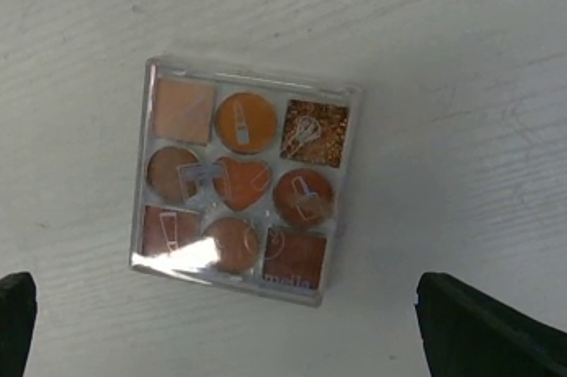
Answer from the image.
### I need the approach-axis distance from the fingertips to the square palette. Roughly is fine. Reply in plain English.
In the gripper's forward direction, the gap from the tips to the square palette measures 6 cm.

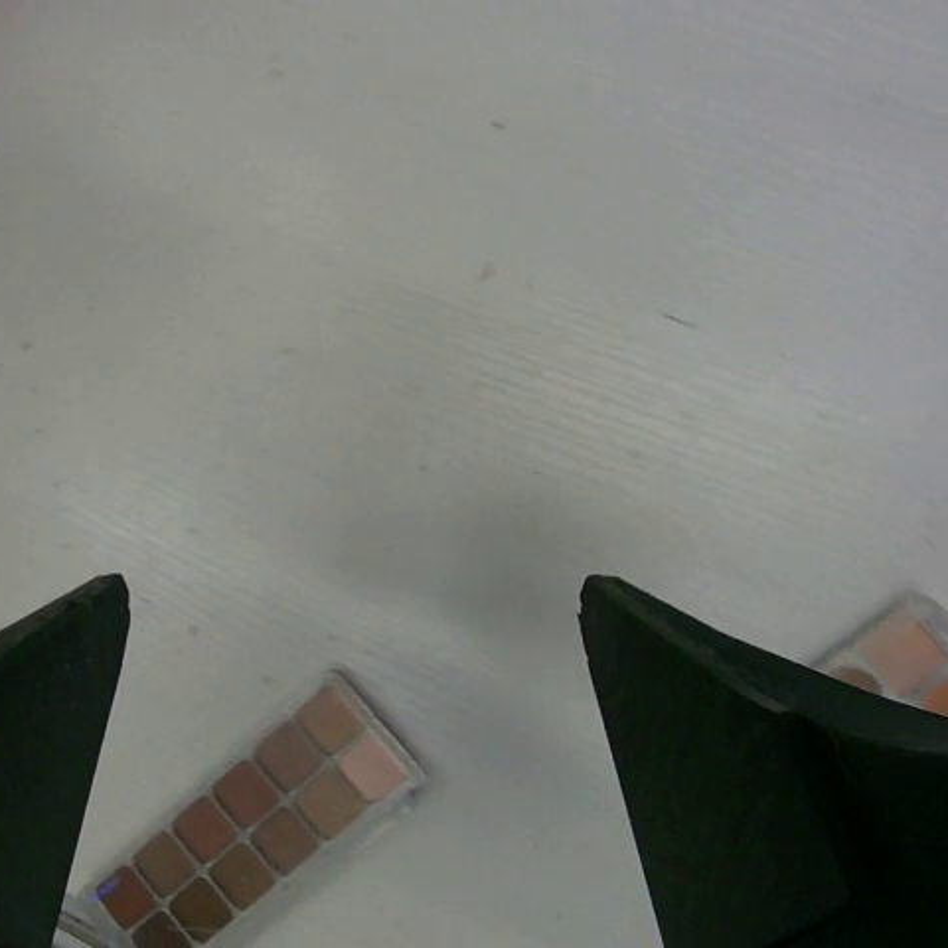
### I need the approach-axis distance from the fingertips to the square palette at (326, 775). Roughly is fine. Reply in plain English.
In the gripper's forward direction, the gap from the tips to the square palette at (326, 775) measures 2 cm.

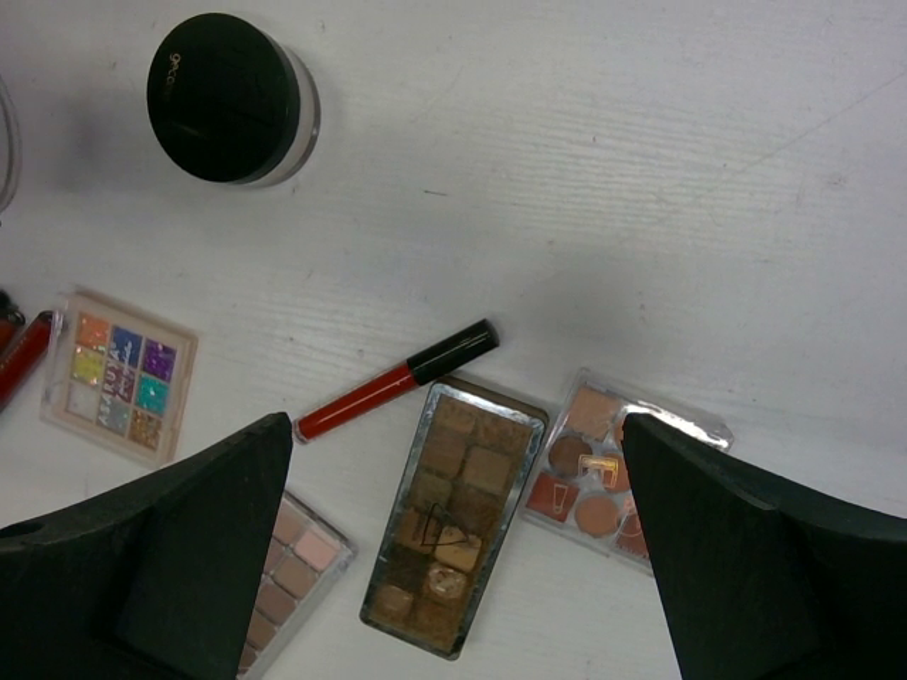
### I need the approach-axis distance from the fingertips to the black cap at (221, 81). Roughly is fine. Reply in plain English.
In the gripper's forward direction, the gap from the tips to the black cap at (221, 81) measures 14 cm.

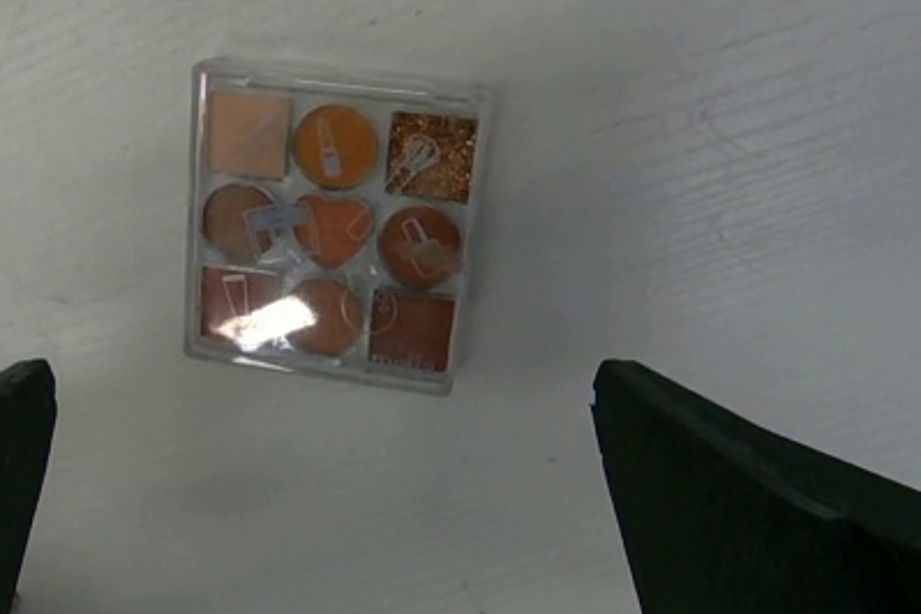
### I need the approach-axis distance from the fingertips to the square palette. Roughly is fine. Reply in plain English.
In the gripper's forward direction, the gap from the tips to the square palette measures 6 cm.

